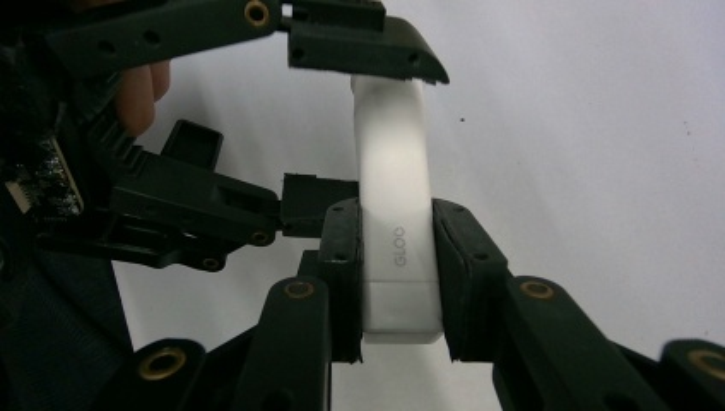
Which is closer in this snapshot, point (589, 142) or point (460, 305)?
point (460, 305)

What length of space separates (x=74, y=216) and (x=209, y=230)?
0.04 metres

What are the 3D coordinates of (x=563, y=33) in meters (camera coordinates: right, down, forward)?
(0.116, -0.099, 0.212)

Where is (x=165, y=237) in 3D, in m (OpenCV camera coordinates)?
(-0.066, 0.011, 0.124)

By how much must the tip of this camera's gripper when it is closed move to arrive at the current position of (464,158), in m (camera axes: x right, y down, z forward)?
(0.048, -0.032, 0.094)

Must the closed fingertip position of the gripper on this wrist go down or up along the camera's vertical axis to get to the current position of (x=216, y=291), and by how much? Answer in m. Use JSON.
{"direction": "down", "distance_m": 0.042}

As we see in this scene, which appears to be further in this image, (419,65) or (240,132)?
(240,132)

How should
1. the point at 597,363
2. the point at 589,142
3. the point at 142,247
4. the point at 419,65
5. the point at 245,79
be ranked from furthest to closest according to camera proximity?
1. the point at 245,79
2. the point at 589,142
3. the point at 142,247
4. the point at 419,65
5. the point at 597,363

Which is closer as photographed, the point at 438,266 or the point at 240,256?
the point at 438,266

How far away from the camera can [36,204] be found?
10.3 cm

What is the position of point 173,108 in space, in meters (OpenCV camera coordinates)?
(-0.114, -0.058, 0.224)

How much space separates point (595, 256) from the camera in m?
0.19

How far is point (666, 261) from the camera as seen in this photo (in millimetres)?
191

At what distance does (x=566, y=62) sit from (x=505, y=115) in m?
0.05

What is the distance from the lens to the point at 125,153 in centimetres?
11.3

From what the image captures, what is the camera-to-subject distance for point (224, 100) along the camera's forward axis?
8.76 inches

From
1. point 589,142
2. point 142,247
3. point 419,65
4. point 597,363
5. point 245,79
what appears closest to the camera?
point 597,363

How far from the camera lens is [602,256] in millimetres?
194

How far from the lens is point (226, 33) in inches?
3.33

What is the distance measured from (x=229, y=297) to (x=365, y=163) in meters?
0.15

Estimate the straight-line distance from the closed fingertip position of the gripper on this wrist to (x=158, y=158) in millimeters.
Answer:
79

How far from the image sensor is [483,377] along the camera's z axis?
19.0cm

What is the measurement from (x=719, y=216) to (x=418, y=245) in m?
0.21

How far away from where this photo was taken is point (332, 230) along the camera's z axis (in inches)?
3.11

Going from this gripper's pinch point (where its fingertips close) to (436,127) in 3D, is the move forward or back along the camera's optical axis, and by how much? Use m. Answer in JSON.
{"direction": "forward", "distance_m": 0.098}

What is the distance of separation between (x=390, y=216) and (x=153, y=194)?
0.245 feet

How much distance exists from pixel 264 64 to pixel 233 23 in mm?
150
